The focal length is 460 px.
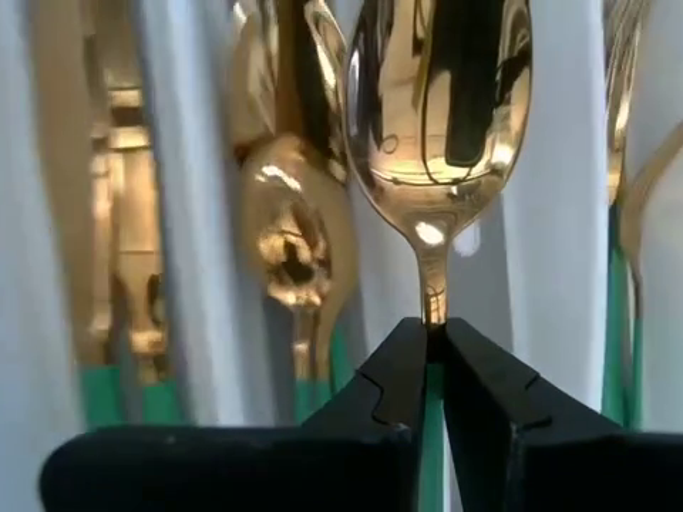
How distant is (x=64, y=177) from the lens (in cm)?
13.6

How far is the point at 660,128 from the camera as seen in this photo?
0.17 meters

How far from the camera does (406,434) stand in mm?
56

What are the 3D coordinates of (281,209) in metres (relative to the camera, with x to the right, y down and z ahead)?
(-0.017, -0.013, 0.134)

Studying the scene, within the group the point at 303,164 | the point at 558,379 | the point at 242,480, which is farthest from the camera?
the point at 558,379

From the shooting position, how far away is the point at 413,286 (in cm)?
14.7

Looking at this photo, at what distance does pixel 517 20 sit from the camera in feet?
0.30

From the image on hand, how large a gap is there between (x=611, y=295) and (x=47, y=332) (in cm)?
19.9

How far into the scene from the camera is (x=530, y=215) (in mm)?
165

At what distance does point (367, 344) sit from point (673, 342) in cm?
13.1

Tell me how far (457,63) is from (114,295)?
11.1 centimetres

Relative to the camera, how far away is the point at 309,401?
145 millimetres

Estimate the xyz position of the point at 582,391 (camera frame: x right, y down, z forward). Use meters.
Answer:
(0.089, 0.050, 0.163)

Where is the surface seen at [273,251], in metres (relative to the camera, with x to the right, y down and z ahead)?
(-0.019, -0.001, 0.137)

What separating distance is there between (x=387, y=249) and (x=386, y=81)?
63 millimetres

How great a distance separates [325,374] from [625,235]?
0.438 ft

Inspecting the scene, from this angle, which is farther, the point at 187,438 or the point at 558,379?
the point at 558,379

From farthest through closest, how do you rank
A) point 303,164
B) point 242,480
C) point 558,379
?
point 558,379 > point 303,164 > point 242,480

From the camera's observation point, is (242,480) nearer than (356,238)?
Yes

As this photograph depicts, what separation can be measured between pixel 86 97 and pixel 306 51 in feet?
0.21

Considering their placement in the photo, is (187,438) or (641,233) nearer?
(187,438)

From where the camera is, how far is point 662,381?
7.26 inches

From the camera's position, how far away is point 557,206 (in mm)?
158
